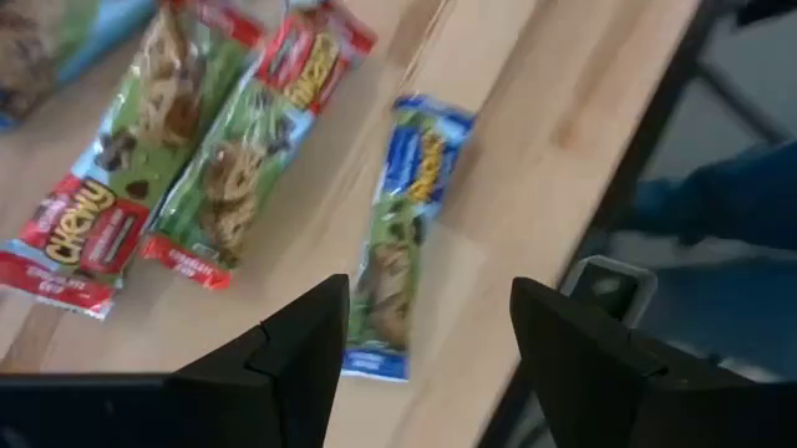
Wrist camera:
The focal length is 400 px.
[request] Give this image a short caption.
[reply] Gripper above snack bars on a table
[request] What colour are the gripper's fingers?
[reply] The gripper's fingers are black.
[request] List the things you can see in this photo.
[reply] There are wrapped snack bars, a wooden tabletop and two gripper fingers.
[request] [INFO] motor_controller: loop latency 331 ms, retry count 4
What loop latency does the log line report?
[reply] The log line reports a loop latency of 331 ms.
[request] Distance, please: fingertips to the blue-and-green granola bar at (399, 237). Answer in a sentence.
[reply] The blue-and-green granola bar at (399, 237) is 77 mm away.
